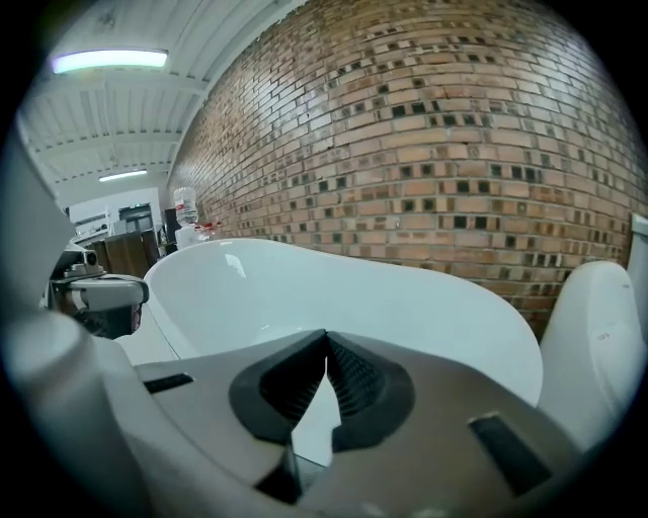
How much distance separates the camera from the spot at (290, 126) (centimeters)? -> 63.6 centimeters.
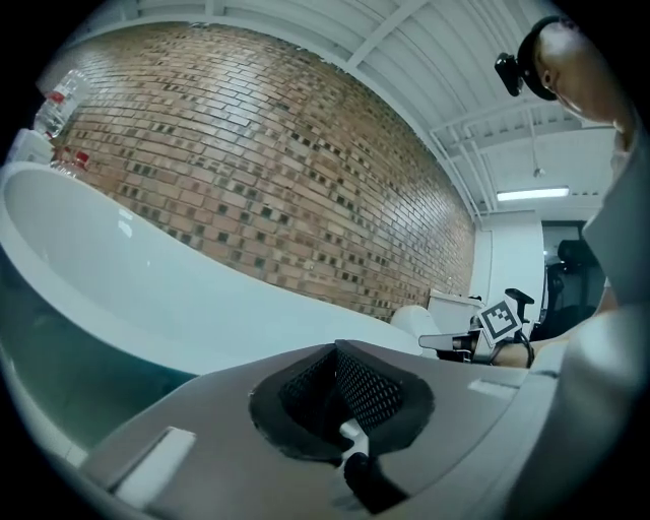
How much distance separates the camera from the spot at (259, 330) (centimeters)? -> 61.1 centimeters.
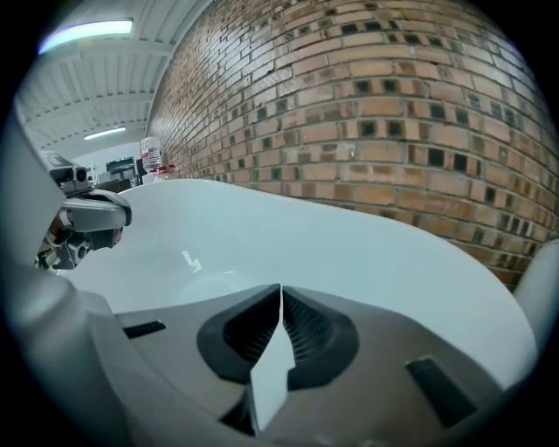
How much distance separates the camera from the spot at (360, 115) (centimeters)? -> 25.4 centimeters.
